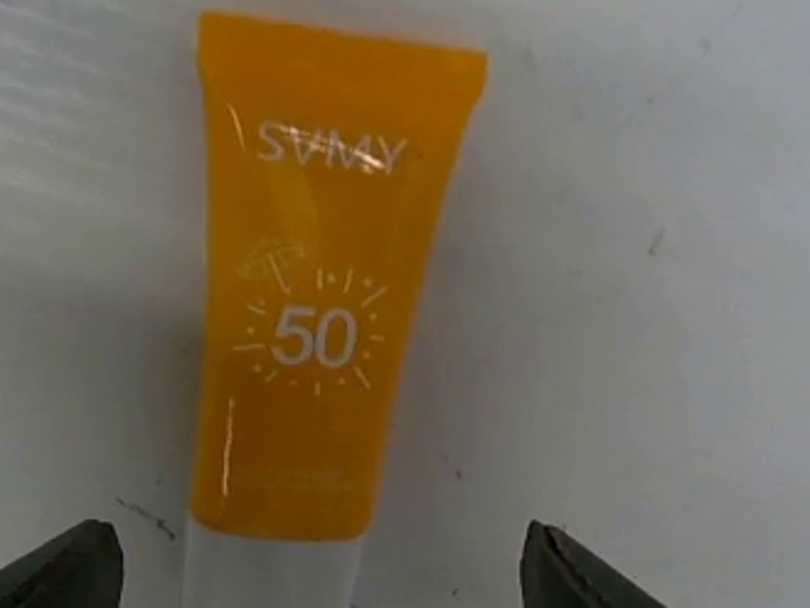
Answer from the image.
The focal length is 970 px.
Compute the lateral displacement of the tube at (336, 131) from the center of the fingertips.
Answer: 0.002 m right
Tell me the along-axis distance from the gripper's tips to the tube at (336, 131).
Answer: 0.048 m
